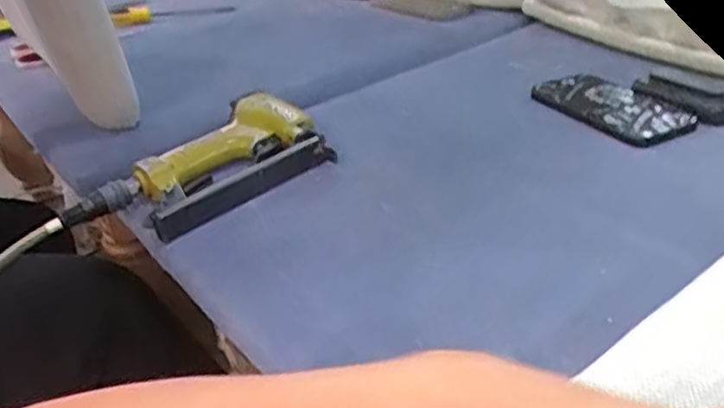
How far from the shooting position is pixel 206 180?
604 millimetres

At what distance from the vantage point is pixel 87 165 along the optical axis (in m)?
0.79

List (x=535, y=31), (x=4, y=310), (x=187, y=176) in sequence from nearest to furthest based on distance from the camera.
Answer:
(x=4, y=310)
(x=187, y=176)
(x=535, y=31)

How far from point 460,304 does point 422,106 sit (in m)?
0.31

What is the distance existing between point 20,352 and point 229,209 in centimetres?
20.3

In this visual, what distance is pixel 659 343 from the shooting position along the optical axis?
33.3cm

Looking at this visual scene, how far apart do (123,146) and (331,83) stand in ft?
0.82

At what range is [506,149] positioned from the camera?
2.032ft

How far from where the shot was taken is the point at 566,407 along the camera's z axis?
0.704ft

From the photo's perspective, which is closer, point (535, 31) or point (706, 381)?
point (706, 381)

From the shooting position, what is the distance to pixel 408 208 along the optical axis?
1.843 ft

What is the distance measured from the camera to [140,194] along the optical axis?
60.6 cm

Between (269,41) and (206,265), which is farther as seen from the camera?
(269,41)

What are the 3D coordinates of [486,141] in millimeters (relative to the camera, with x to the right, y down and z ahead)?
(116, -58, 634)

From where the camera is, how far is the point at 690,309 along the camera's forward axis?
0.35 meters

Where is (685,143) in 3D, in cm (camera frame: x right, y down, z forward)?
(29.4, -5.4, 62.1)

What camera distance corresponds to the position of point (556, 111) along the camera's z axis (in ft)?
2.27

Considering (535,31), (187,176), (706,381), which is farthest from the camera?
(535,31)

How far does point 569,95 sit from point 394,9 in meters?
0.44

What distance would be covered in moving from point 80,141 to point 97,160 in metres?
0.03

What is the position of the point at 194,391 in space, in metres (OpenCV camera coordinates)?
(-0.070, 0.078, 0.286)

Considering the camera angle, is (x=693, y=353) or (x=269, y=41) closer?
(x=693, y=353)

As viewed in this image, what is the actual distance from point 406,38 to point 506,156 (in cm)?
40.8
